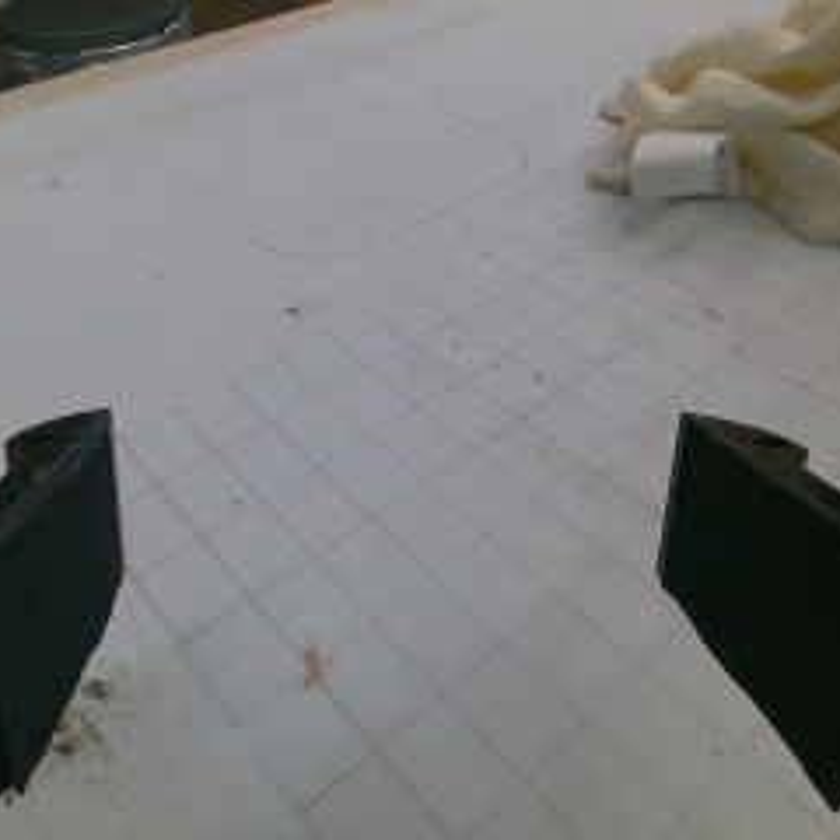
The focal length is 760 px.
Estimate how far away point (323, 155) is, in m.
0.373
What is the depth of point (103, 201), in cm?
34.3
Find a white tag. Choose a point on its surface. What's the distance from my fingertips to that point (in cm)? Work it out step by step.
Where the fingertips would meet: at (388, 462), depth: about 11.2 cm
White tag: at (680, 166), depth: about 30.5 cm
Ahead = object depth - fingertip depth = 30.5 - 11.2 = 19.3 cm
Right of the fingertips: about 13.7 cm
Down from the fingertips: about -10.8 cm
Total distance = sqrt(ahead^2 + right^2 + down^2) = sqrt(19.3^2 + 13.7^2 + (-10.8)^2) = 26.0 cm
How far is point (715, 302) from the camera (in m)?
0.272
